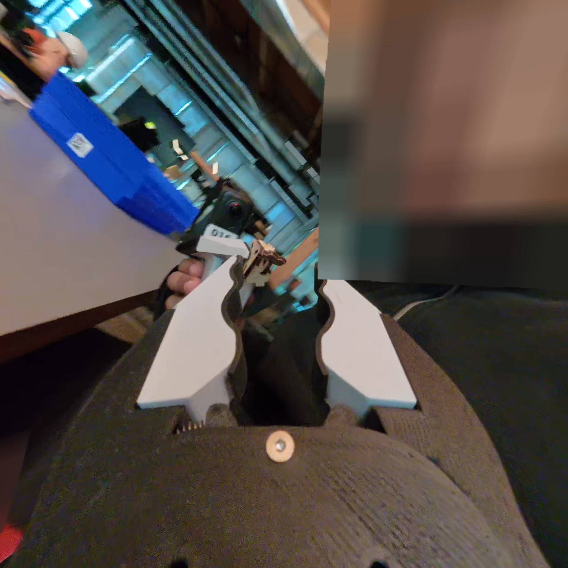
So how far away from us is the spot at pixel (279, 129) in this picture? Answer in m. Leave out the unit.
4.577

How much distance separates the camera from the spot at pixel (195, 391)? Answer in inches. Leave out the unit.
2.5

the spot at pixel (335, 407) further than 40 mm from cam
Yes

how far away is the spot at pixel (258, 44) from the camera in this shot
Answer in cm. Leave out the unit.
368.9

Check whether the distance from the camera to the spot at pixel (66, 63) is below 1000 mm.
No

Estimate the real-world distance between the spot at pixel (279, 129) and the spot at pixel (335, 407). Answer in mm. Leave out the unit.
5420

